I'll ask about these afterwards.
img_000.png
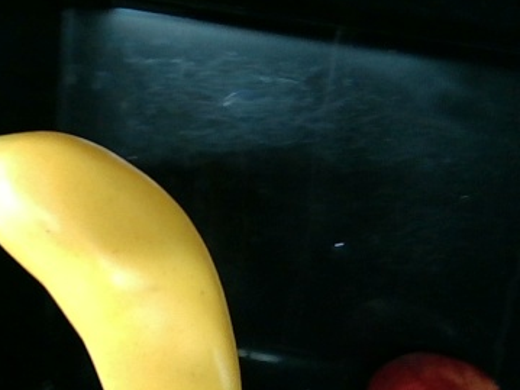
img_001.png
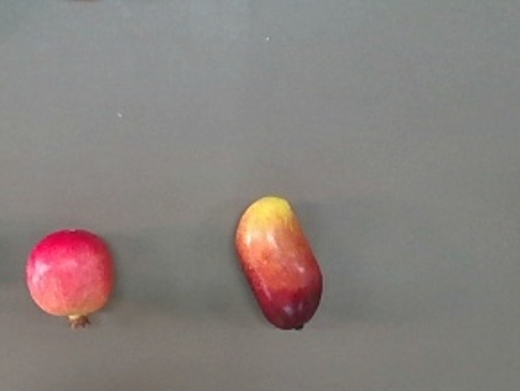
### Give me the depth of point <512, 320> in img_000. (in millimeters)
305 mm

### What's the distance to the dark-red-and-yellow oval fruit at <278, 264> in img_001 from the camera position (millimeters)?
604 mm

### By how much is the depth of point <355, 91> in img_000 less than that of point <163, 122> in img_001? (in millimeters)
351 mm

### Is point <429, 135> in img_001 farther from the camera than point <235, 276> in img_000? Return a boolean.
True

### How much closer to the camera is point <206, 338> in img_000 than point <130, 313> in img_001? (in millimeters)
521 mm

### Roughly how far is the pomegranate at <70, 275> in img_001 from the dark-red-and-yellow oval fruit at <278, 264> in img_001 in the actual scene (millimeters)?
179 mm

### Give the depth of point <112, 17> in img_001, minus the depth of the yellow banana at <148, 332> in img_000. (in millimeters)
486 mm

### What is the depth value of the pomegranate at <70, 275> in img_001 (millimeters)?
575 mm

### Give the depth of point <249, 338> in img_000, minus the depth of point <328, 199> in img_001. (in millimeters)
-350 mm

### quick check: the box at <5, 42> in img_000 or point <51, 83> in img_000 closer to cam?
The box at <5, 42> in img_000

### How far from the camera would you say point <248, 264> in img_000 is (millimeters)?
295 mm

